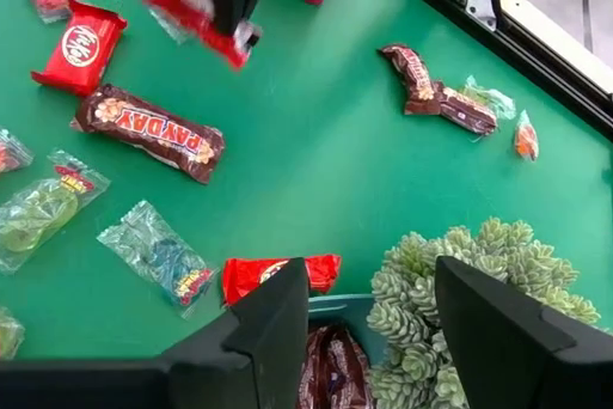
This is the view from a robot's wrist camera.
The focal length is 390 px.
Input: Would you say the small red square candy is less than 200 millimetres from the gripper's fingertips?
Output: No.
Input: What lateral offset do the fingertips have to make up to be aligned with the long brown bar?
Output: 136 millimetres to the left.
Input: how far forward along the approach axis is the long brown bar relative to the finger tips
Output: Approximately 170 millimetres.
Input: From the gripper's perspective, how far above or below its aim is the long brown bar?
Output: 16 millimetres up.
